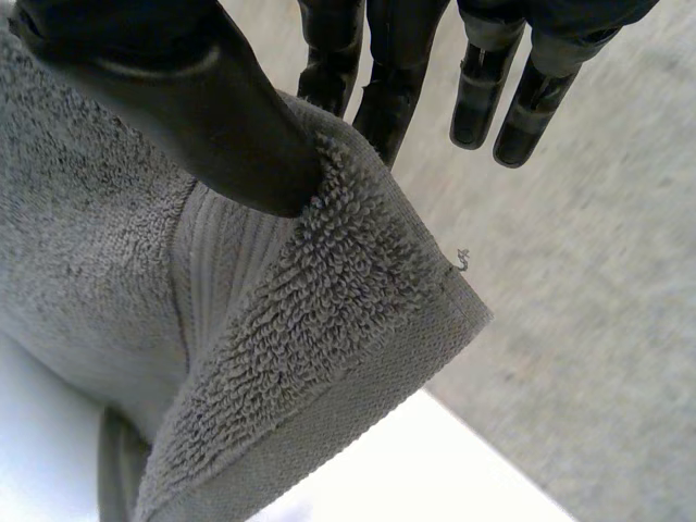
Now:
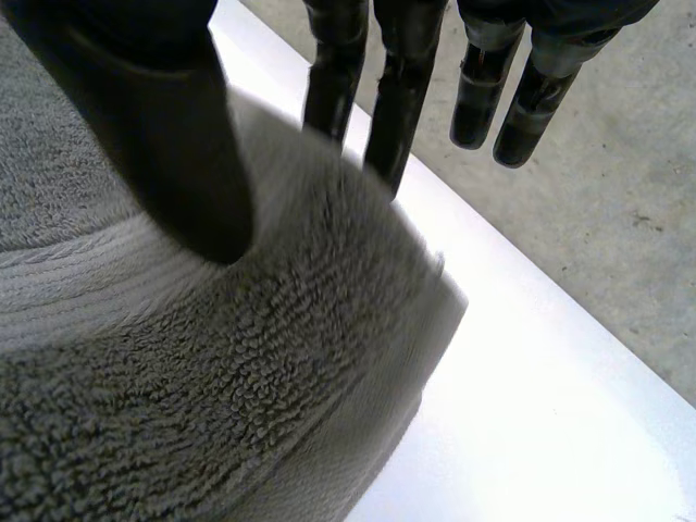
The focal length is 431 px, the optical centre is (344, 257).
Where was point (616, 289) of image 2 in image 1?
[502, 425]
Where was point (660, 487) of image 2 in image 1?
out of view
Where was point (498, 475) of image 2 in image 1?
out of view
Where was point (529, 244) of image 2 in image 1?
[440, 393]
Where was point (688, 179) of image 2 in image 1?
[532, 351]
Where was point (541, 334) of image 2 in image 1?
[446, 472]
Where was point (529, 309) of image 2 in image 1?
[438, 452]
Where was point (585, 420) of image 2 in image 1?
out of view
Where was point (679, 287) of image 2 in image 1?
[540, 423]
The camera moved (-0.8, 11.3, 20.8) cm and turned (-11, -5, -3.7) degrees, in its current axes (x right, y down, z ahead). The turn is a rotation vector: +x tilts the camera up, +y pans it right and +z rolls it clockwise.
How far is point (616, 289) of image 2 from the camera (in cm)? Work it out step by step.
Same point in image 1: (502, 425)
Lens distortion: small
Corrected for the turn = (502, 425) rotated by (11, 5, 3.7) degrees = (527, 350)
Parallax in x = 527 − 616 = -89 px
Pixels from centre = 527 − 344 = 183 px
Depth = (focal length × move right − pixels from centre × move ahead) / parallax = (431 × (-0.8) − 183 × 20.8) / (-89) = (-344.8 − 3806.4) / (-89) = -4151.2 / (-89) = 46.6 cm
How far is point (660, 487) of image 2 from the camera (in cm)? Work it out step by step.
Same point in image 1: out of view, so can't triangulate
Estimated depth ≈ 33.0 cm
